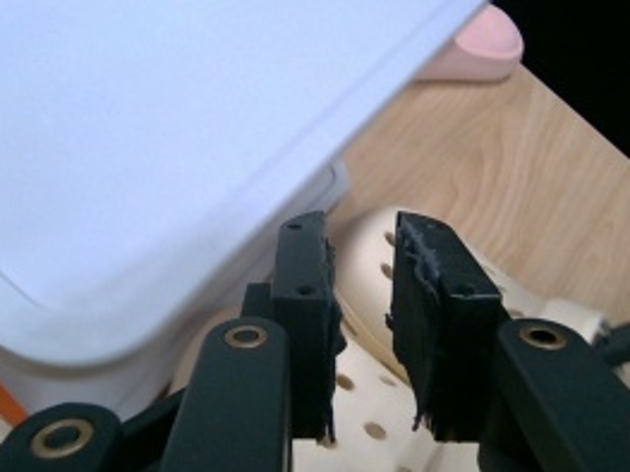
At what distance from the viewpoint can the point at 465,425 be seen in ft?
0.282

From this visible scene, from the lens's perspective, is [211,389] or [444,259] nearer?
[211,389]

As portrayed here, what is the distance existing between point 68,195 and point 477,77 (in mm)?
436

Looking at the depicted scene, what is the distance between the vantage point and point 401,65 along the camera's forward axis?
0.170 metres

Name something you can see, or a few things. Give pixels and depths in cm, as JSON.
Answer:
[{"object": "lid", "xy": [99, 118], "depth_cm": 12.3}]

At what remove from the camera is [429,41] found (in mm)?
182

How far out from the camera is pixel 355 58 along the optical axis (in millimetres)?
165

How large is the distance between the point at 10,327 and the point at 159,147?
5.3 centimetres

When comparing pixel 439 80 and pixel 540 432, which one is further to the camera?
pixel 439 80

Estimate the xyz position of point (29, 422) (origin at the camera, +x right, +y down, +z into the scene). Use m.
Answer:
(-0.033, 0.022, 0.059)

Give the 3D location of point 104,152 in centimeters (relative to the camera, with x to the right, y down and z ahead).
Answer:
(-4.8, -1.9, 11.9)

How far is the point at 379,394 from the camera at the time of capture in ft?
0.735

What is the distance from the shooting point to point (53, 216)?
0.352 ft

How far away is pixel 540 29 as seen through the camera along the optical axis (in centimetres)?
54.7

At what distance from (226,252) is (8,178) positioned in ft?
0.157

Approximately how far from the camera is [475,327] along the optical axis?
0.080m

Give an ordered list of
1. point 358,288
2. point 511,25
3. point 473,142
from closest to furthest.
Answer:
point 358,288, point 473,142, point 511,25

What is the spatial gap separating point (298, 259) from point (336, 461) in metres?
0.141
